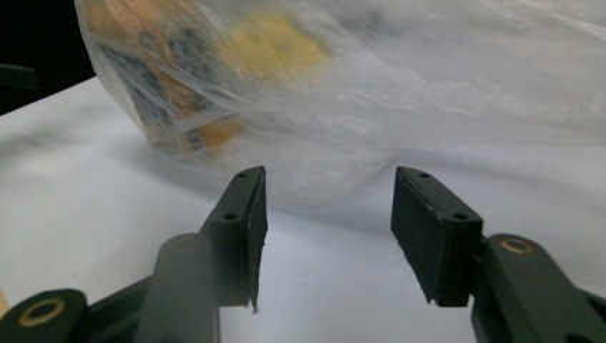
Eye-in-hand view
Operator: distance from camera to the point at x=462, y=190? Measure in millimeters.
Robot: 206 mm
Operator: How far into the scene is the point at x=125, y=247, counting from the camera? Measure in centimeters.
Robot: 22.3 cm
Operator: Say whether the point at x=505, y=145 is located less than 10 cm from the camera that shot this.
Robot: no
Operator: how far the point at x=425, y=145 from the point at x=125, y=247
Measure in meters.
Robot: 0.243 m
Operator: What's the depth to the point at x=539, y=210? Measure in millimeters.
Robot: 184 mm
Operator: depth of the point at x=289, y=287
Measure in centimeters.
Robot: 17.5 cm
